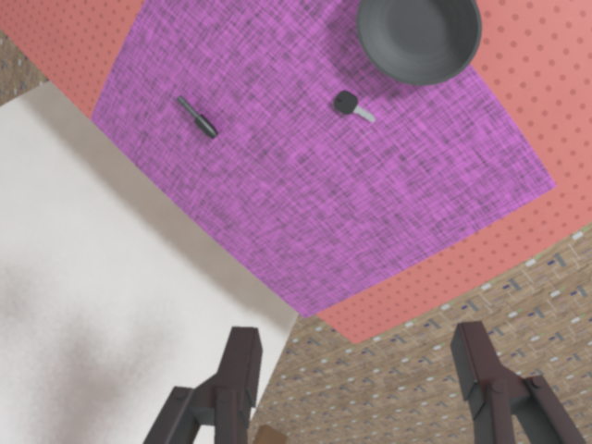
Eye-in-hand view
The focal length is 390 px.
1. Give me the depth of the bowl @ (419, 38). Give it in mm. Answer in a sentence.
The bowl @ (419, 38) sits about 264 millimeters away.
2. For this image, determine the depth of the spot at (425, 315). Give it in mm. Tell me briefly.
Estimated at 1590 millimeters.
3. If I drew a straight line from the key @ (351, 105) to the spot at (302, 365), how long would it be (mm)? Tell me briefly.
About 2079 millimeters.
